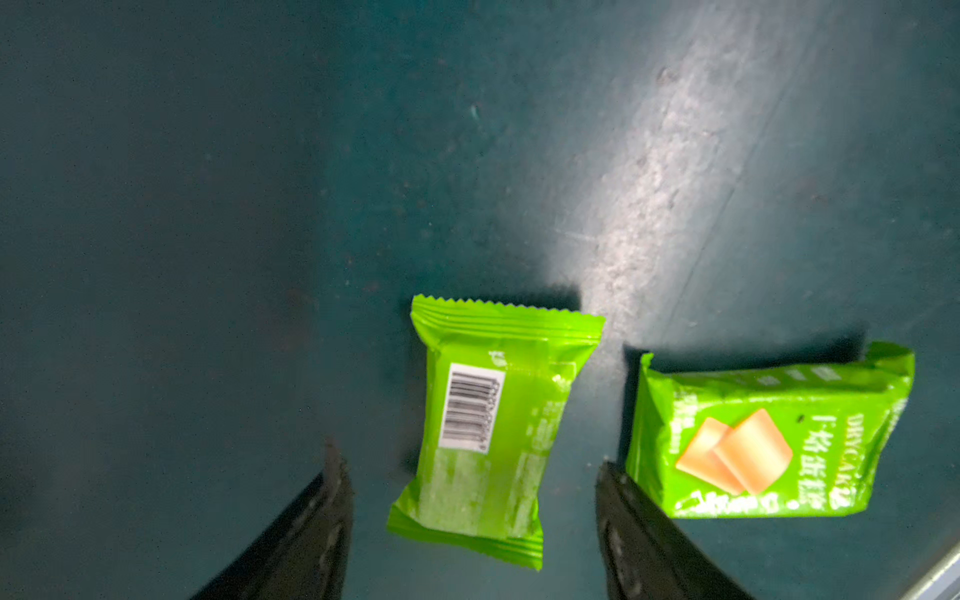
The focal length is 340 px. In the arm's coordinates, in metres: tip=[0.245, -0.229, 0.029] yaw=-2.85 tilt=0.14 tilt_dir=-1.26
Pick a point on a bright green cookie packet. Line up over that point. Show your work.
Bright green cookie packet: pixel (488, 425)
Where the gripper would land: (475, 469)
Error right in the picture ≈ 0.003 m
Error up in the picture ≈ 0.015 m
Picture right, in the arm's axes = (cos(yaw), sin(yaw)) = (cos(-2.85), sin(-2.85)) = (-0.958, -0.287)
Picture up, in the arm's axes = (-sin(yaw), cos(yaw)) = (0.287, -0.958)
Move = error right · picture right + error up · picture up = 0.003 · (-0.958, -0.287) + 0.015 · (0.287, -0.958) = (0.001, -0.015) m
Target = tip + move = (0.245, -0.229) + (0.001, -0.015) = (0.246, -0.244) m
Distance to move = √(0.001² + (-0.015)²) = 0.015 m
Lined up before the move (within 0.02 m)? 0.015 < 0.02, so yes
